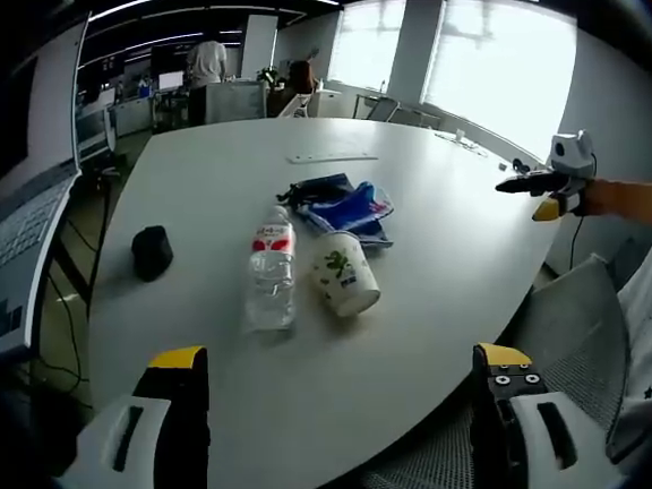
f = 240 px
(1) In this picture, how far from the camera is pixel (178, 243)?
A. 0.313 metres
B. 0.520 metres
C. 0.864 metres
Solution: A. 0.313 metres
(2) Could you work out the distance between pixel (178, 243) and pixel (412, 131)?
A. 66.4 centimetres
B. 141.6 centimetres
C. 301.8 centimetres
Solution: B. 141.6 centimetres
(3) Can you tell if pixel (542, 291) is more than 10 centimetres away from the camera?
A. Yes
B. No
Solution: A. Yes
